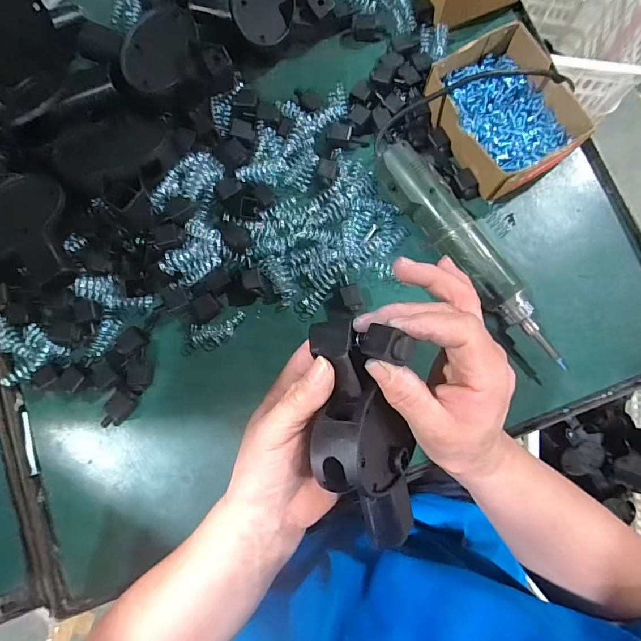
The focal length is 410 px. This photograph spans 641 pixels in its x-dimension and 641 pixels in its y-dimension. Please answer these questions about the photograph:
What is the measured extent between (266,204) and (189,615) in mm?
334

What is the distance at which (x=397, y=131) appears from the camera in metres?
0.433

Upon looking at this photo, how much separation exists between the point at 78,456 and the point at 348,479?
0.920 ft

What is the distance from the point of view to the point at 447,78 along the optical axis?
42.4cm

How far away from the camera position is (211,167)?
0.413 meters

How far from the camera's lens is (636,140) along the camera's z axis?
1352 millimetres

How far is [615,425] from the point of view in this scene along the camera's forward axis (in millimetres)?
1005

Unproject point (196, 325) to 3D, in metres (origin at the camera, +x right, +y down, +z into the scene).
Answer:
(-0.116, 0.005, 0.389)

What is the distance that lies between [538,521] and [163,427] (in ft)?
1.026

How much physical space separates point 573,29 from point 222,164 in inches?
49.27

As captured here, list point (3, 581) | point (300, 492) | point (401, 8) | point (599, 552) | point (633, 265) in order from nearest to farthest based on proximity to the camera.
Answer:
point (300, 492) → point (599, 552) → point (3, 581) → point (633, 265) → point (401, 8)

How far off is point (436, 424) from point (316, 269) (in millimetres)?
210

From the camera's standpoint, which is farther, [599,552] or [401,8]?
[401,8]

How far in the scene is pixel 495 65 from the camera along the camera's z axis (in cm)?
42.5

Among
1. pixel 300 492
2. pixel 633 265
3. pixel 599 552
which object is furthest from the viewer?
pixel 633 265

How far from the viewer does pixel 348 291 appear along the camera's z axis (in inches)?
15.24

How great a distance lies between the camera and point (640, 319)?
41.2cm

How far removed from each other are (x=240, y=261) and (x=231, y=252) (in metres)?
0.012

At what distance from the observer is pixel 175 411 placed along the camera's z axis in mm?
385

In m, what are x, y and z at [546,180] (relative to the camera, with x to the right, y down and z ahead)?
(0.238, -0.147, 0.434)

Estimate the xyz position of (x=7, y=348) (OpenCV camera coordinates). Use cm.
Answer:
(-28.8, 2.6, 38.1)

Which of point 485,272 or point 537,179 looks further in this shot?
point 537,179

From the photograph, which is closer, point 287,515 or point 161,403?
point 287,515
